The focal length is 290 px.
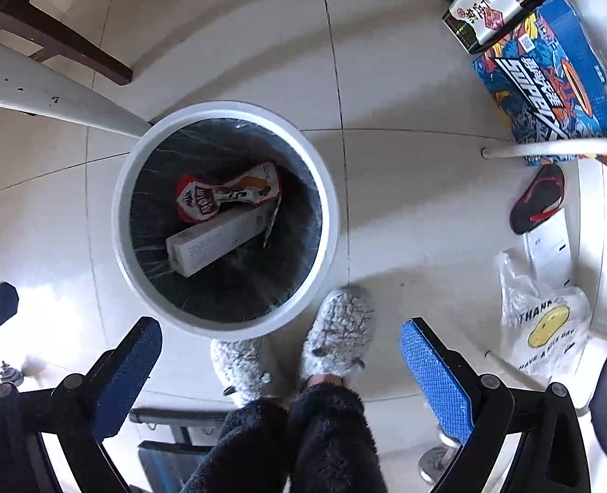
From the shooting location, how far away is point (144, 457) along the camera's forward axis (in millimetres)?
546

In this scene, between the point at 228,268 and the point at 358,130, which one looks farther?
the point at 358,130

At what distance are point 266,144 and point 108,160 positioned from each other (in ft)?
1.52

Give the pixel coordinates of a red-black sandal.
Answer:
(536, 201)

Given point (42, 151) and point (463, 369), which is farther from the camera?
point (42, 151)

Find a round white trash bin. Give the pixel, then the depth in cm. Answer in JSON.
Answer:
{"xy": [332, 219], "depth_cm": 27.9}

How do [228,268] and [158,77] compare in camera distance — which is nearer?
[228,268]

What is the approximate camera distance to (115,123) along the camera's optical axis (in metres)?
0.39

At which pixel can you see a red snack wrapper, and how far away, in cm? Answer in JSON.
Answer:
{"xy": [222, 194], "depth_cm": 41.6}

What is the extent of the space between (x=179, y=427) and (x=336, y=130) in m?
0.81

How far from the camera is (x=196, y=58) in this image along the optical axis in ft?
1.66

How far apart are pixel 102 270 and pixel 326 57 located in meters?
0.71

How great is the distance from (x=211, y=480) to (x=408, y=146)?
0.69 metres

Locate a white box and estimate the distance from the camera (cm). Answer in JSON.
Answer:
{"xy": [218, 243], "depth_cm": 38.0}

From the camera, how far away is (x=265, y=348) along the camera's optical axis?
0.54m

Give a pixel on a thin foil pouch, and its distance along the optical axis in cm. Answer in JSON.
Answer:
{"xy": [272, 219], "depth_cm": 46.2}

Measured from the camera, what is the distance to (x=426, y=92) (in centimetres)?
51.5

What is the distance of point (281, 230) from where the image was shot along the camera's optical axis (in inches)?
17.30

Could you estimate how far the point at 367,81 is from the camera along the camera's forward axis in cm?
51.4

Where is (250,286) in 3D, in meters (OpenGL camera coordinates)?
(-0.073, -0.055, -0.392)

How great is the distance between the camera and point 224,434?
1.415 ft

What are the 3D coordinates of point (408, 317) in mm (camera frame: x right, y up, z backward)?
(230, -153, -582)

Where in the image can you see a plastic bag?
[543, 331]
